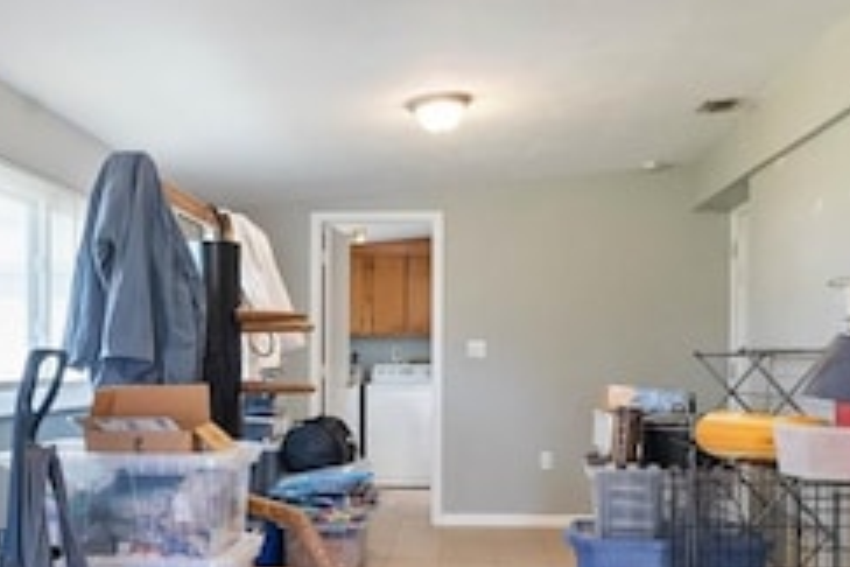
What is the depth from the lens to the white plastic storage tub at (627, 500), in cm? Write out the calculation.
Opposite edges: (589, 501), (667, 501)
Actual size across the line of sight ≈ 30.7 cm
Apparent size = 667 - 589 = 78 px
Focal length ≈ 920 px
Distance from the camera = focal length × actual size / apparent size = 920 × 30.7 / 78 = 362.1 cm
